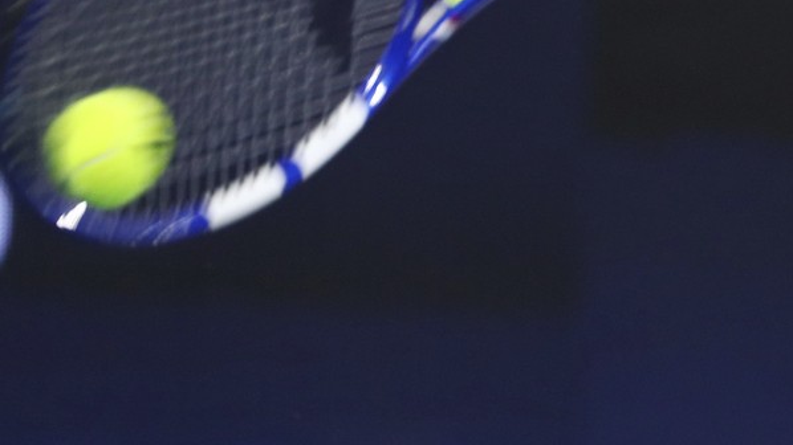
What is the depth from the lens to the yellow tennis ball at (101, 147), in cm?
1003.6
